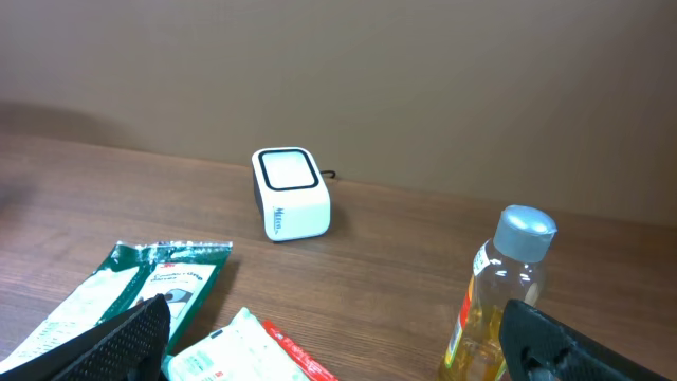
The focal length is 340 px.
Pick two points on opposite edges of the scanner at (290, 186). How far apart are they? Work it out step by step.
True size ≈ 13.5 cm
Endpoints: (285, 147), (298, 239)
Size in the image = √((298 - 285)² + (239 - 147)²) = 93 px
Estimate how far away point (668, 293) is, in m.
0.412
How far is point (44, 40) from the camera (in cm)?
63.4
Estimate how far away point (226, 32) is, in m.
0.570
